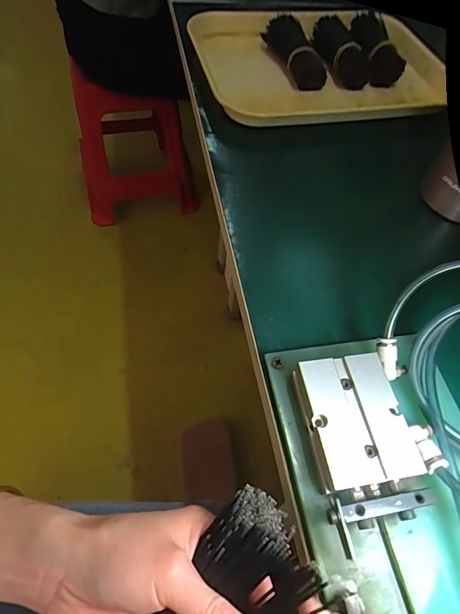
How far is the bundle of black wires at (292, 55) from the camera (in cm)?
46.4
